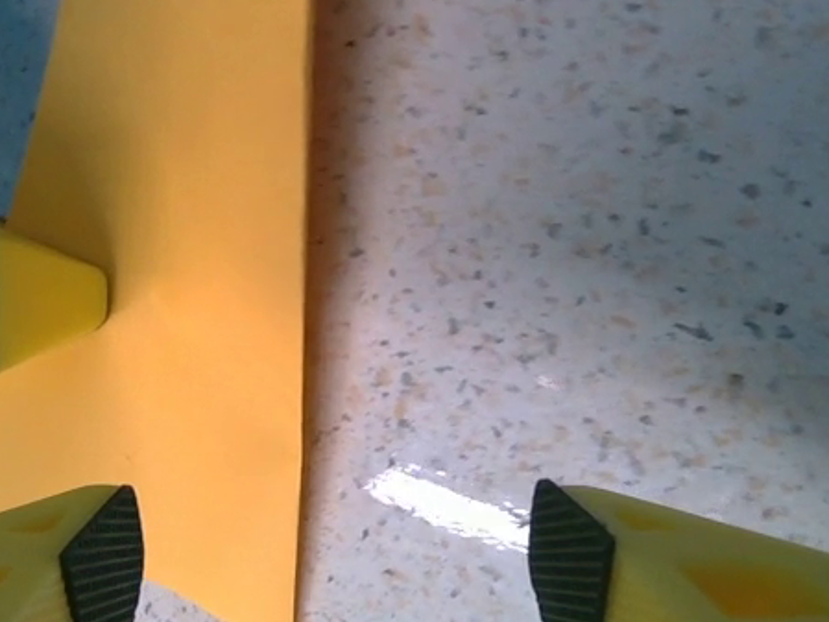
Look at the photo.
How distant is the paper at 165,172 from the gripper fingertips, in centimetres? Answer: ~11 centimetres
